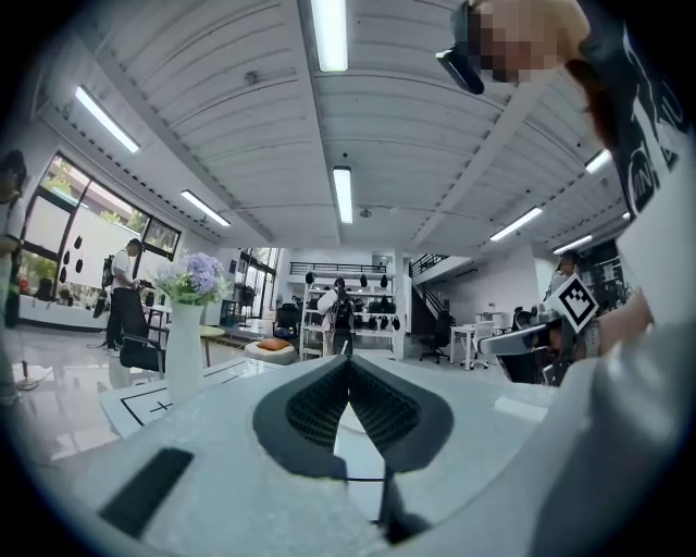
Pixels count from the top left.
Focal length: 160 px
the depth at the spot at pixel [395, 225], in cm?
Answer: 351.0 centimetres
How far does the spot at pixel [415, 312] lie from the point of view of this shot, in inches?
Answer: 197.2 inches
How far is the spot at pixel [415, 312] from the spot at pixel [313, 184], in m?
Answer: 4.631 metres
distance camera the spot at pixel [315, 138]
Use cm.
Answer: 138.5 centimetres
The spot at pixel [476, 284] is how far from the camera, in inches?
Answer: 184.1 inches
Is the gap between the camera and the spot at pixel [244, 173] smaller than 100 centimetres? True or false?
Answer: false
